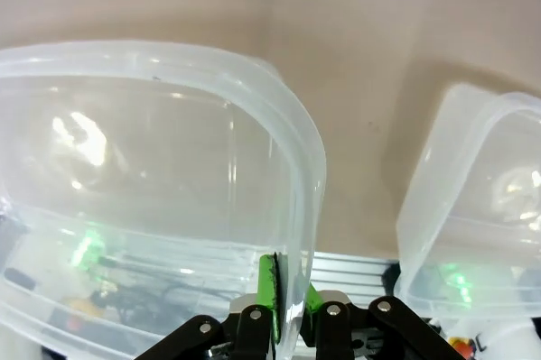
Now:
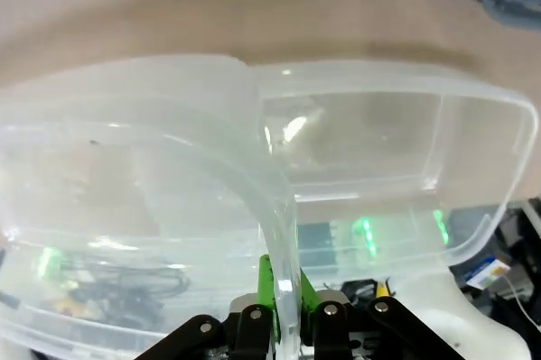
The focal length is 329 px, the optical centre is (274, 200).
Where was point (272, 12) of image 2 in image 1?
[535, 57]
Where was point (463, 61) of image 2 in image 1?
out of view
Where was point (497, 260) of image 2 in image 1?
hidden
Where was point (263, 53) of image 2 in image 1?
[517, 88]
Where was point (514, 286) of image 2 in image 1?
out of view
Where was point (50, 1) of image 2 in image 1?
out of view
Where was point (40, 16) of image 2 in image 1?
out of view
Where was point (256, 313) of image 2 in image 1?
on the gripper
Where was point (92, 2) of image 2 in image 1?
out of view
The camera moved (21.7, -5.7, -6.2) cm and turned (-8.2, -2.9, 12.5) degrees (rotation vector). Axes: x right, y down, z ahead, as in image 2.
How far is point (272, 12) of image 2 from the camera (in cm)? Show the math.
Same point in image 1: (535, 57)
Lens distortion: too large to triangulate
Depth by eye ≈ 23.9 cm
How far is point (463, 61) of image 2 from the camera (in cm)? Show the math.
Same point in image 1: out of view, so can't triangulate
Depth by eye ≈ 26.7 cm
